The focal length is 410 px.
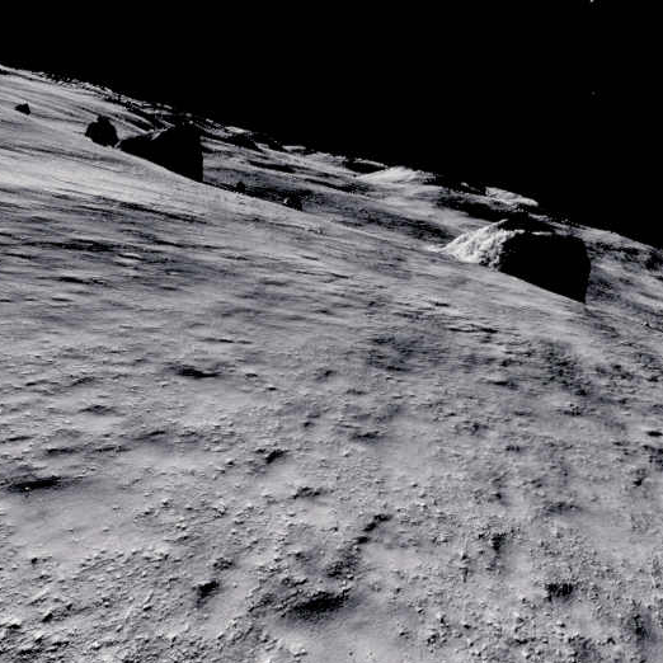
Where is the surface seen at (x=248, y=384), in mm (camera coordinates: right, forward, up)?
(-1959, 9481, -1262)

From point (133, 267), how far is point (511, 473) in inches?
538

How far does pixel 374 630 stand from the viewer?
4.79 meters

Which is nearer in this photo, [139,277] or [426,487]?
[426,487]

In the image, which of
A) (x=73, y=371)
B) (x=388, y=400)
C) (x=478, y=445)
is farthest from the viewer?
(x=388, y=400)

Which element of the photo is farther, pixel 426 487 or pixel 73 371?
pixel 73 371

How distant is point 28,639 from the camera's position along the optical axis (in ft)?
12.5

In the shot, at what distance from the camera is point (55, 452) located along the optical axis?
240 inches

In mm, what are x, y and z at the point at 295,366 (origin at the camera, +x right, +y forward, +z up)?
(-984, 10974, -974)

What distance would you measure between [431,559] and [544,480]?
429cm

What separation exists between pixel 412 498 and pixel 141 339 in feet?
24.3

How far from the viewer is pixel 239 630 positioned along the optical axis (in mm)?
4397

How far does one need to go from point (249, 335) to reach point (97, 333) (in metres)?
3.94

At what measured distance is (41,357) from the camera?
27.3 feet

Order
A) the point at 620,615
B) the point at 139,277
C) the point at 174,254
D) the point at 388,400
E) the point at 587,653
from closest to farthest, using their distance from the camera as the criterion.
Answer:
the point at 587,653 < the point at 620,615 < the point at 388,400 < the point at 139,277 < the point at 174,254

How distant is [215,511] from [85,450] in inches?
93.0

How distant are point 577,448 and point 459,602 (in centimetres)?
715

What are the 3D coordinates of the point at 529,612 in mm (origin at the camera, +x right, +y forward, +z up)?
(2811, 5595, -4014)

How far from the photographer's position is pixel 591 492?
896 centimetres

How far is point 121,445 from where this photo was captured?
6.61 metres

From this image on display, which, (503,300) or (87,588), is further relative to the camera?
(503,300)

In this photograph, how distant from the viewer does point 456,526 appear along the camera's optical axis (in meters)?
6.85

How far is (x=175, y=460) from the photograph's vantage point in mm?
6606
